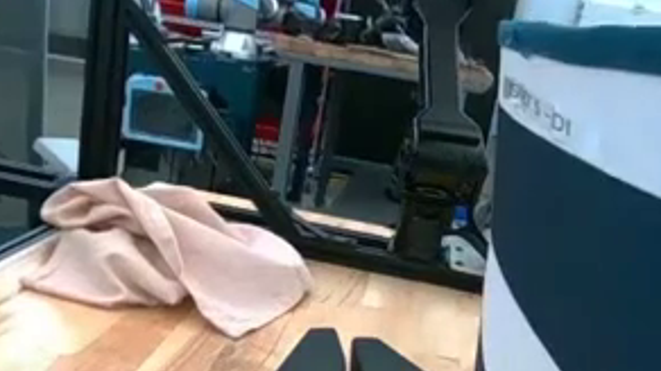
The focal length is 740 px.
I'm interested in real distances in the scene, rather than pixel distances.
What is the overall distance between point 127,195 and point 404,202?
28.7cm

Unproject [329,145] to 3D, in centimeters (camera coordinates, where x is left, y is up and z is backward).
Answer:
(1.2, 17.6, -334.5)

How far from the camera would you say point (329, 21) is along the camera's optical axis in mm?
3117

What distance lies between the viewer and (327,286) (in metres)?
0.71

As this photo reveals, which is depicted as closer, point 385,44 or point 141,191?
point 141,191

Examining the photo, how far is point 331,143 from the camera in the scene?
3.38 metres

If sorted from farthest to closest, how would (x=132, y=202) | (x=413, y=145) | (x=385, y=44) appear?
1. (x=385, y=44)
2. (x=413, y=145)
3. (x=132, y=202)

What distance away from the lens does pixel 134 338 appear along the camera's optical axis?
53.5 cm

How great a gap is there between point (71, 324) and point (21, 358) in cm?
6.4

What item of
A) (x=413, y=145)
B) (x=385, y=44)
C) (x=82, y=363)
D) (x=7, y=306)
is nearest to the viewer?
(x=82, y=363)

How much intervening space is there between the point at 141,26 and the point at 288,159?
2104 millimetres

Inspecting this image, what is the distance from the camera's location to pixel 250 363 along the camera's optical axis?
52.7 cm

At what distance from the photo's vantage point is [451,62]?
0.78m

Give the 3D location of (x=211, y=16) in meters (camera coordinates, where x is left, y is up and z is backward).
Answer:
(0.454, 0.635, -2.792)

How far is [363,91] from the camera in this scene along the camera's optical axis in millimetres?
3389

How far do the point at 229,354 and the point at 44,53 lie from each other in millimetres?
1298

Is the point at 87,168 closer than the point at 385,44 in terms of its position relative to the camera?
Yes

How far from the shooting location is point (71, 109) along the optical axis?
163.2 cm

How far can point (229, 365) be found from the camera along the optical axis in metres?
0.52

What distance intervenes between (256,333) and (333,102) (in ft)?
9.30

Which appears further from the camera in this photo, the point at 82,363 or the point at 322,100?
the point at 322,100

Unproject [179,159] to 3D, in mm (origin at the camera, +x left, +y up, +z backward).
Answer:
(586, 100, -2817)

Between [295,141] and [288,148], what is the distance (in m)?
0.05
